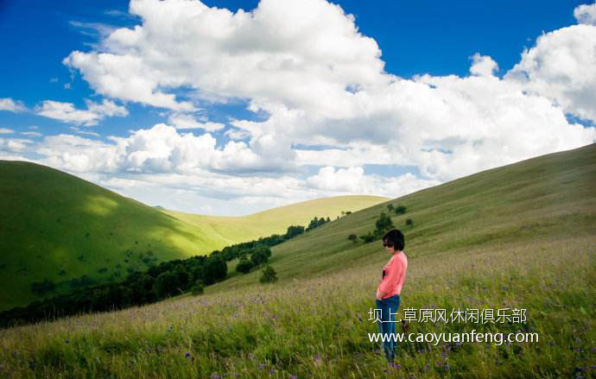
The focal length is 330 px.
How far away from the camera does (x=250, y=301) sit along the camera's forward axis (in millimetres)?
10219

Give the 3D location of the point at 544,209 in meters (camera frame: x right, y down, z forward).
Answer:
(30.14, 2.43, 40.38)

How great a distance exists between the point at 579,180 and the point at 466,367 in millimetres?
66917

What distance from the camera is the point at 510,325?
5.72m

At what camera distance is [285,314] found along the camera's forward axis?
7.65m

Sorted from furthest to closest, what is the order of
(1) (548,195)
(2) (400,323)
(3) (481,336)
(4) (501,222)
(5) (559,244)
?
(1) (548,195)
(4) (501,222)
(5) (559,244)
(2) (400,323)
(3) (481,336)

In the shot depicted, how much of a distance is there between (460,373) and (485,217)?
160ft

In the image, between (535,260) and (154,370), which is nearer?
(154,370)

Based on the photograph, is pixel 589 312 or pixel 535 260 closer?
pixel 589 312

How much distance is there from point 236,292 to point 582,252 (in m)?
15.5

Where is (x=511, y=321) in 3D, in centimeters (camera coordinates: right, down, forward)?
(372, 230, 575)

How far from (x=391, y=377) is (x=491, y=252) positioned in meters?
22.2

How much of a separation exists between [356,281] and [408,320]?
311 inches

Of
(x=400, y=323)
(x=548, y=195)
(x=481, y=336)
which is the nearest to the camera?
(x=481, y=336)

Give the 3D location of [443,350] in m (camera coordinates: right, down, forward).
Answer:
(2.30, 2.54, 5.23)

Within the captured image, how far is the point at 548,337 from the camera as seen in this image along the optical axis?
4809 mm

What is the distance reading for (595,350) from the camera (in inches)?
163

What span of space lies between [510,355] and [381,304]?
190cm

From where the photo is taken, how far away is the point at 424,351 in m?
5.05

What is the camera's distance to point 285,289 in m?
13.7

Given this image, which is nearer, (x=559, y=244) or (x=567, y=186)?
(x=559, y=244)

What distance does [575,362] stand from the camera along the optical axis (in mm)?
4164

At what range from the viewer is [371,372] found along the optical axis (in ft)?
15.5
